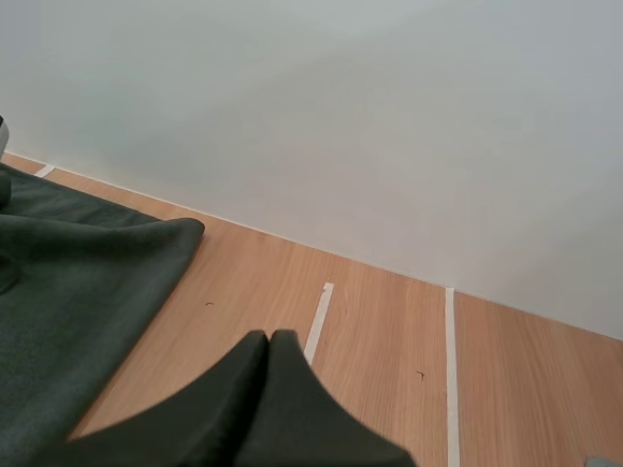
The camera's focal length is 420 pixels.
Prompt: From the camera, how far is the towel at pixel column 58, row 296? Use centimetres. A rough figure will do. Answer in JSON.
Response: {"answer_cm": 46}

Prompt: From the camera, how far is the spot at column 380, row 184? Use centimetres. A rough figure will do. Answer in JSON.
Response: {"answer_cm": 50}

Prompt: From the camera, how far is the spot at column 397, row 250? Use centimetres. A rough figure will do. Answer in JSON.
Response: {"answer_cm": 56}

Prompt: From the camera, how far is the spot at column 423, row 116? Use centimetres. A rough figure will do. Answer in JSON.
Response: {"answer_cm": 44}

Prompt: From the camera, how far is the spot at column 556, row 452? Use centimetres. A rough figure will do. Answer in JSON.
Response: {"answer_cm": 42}

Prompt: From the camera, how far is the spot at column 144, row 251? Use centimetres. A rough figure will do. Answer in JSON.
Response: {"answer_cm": 52}

